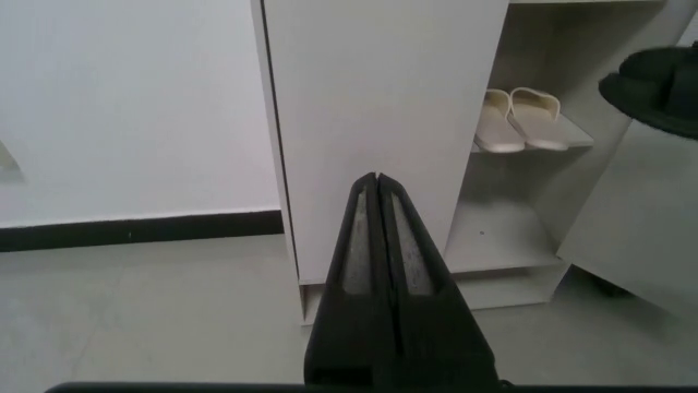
[INFO] further back: the spot at [75, 99] or the spot at [94, 304]: spot at [94, 304]
[INFO] further back: the spot at [424, 60] or the spot at [179, 140]: spot at [179, 140]
[INFO] further back: the spot at [285, 162] or the spot at [572, 290]: spot at [572, 290]
[INFO] the spot at [551, 329] camera distance (m): 0.725
